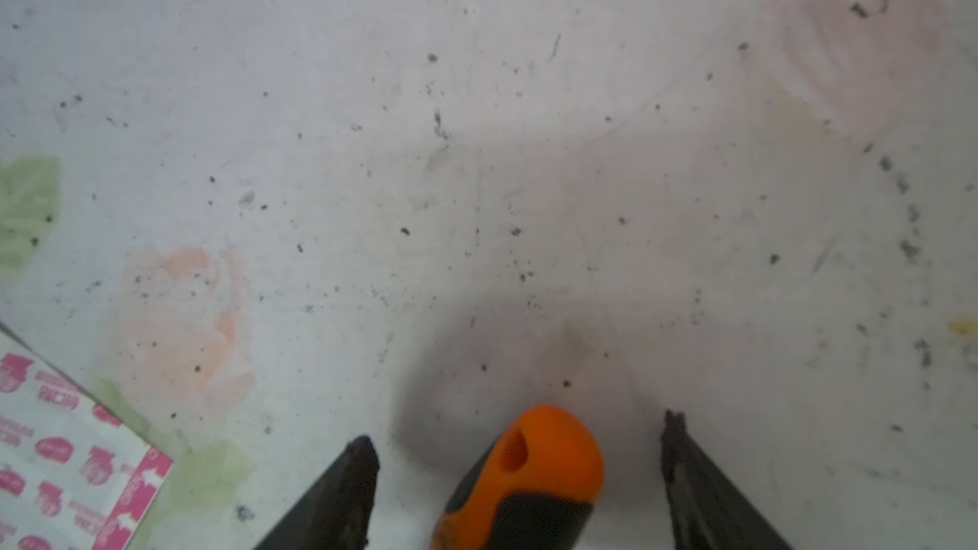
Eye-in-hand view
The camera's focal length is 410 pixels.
Prompt: What depth does the camera see the screwdriver at, in cm? No need to be exact. Tell me briefly.
Response: Maybe 8cm.

